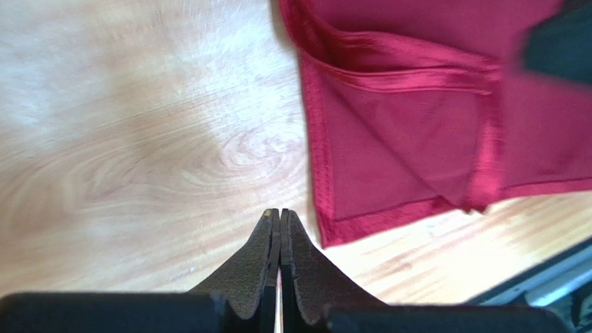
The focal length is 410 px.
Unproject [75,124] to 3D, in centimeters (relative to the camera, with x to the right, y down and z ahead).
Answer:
(-8.4, -1.6, 15.2)

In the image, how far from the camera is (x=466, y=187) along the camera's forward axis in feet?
0.81

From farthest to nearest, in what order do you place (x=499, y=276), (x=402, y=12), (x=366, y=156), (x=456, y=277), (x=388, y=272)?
1. (x=499, y=276)
2. (x=456, y=277)
3. (x=388, y=272)
4. (x=366, y=156)
5. (x=402, y=12)

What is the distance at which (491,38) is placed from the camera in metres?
0.22

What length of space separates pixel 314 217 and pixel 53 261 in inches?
4.79

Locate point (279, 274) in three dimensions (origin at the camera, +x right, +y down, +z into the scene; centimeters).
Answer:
(-0.4, 2.4, 9.0)

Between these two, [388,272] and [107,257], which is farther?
[388,272]

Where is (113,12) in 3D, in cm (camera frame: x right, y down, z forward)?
(-6.6, -5.5, 14.4)

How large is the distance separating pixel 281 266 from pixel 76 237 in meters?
0.12

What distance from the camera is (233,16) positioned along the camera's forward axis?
0.528 ft

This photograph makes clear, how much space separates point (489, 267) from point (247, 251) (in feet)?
0.80

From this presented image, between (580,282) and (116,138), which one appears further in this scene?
(580,282)

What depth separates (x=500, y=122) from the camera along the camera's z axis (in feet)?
0.79

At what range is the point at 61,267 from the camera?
0.17m

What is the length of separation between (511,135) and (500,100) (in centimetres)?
2.7

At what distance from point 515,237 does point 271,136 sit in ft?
0.67

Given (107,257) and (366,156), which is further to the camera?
(366,156)

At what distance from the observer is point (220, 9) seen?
0.16 meters

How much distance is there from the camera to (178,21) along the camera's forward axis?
0.15 m

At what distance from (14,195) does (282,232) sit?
11.0 cm

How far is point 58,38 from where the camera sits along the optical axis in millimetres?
140

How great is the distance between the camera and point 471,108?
22.8 cm

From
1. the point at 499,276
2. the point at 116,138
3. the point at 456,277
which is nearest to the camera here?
the point at 116,138
